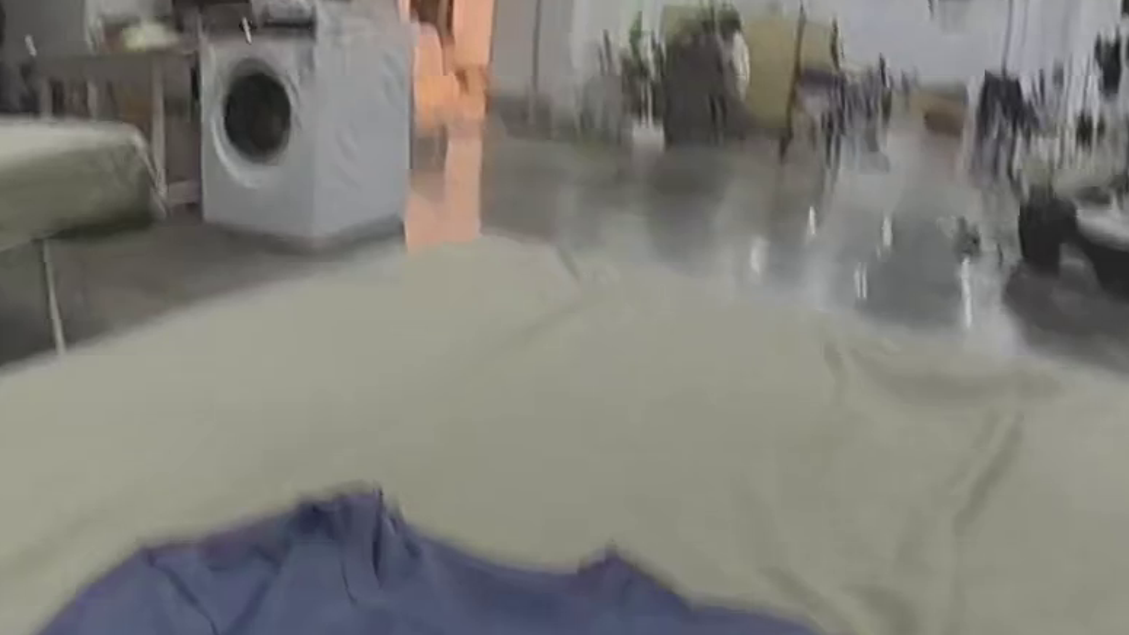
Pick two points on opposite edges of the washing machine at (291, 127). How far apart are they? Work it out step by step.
Actual size: about 77.0 cm
Edge pixels: (203, 127), (410, 127)
Apparent size = 410 - 203 = 207 px
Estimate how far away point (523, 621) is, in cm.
42.2
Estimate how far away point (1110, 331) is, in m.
2.74
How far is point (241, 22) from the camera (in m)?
2.67
